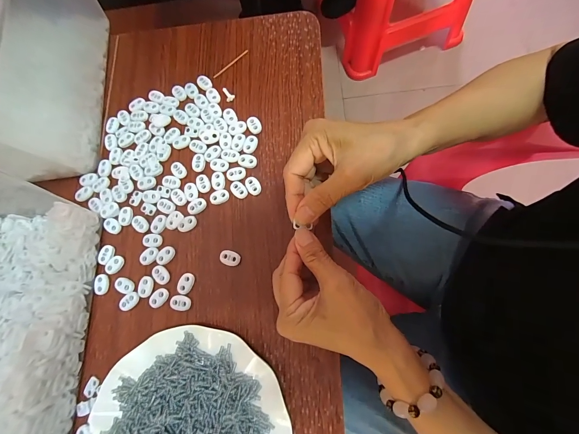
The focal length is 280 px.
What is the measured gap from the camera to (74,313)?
0.286 m

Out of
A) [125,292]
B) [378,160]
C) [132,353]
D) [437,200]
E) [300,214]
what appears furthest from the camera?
[437,200]

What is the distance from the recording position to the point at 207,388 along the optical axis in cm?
26.3

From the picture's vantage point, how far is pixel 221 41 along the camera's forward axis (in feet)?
1.210

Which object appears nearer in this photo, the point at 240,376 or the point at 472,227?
the point at 240,376

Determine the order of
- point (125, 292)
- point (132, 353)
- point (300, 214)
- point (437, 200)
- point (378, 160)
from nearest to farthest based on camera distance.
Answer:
point (378, 160) < point (300, 214) < point (132, 353) < point (125, 292) < point (437, 200)

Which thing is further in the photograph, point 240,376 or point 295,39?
point 295,39

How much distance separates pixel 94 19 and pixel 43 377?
45.4 cm

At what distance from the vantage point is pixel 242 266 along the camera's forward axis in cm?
30.5

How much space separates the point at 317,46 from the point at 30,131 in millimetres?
366

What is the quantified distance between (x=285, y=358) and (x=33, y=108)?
0.431 metres

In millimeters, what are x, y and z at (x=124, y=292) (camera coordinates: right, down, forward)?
(-182, 83, 307)

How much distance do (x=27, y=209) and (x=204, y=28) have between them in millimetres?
317

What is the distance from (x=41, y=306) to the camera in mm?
291

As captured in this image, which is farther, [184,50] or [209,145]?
[184,50]

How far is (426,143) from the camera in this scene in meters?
0.236

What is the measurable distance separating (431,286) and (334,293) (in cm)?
27.5

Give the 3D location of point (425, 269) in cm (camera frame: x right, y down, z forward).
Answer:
(20.1, 7.7, 41.2)

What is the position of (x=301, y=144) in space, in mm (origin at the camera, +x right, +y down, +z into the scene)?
(10, -61, 235)

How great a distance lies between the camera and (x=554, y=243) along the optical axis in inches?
8.44

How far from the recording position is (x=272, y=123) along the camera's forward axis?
341 millimetres

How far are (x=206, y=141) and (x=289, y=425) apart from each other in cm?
30.7

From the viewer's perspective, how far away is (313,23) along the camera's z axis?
0.362 metres
